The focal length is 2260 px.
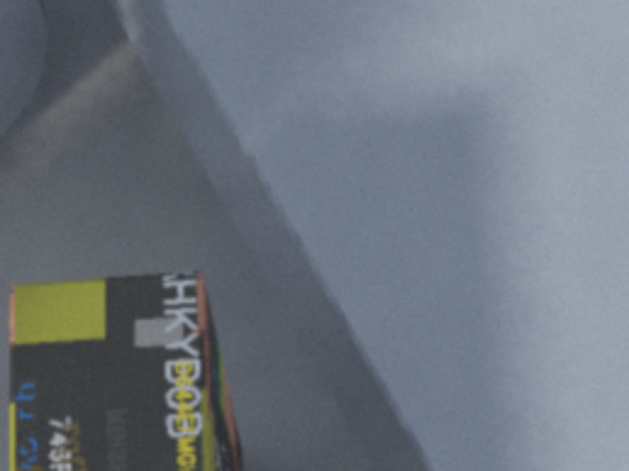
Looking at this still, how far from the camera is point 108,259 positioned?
0.41m

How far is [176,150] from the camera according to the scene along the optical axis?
0.42 meters

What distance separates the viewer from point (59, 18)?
430 millimetres

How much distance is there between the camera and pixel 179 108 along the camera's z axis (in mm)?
407

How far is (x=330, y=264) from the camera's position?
350mm

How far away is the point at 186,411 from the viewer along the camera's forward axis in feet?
1.02

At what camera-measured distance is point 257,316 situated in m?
0.40

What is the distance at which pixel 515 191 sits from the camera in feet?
1.16
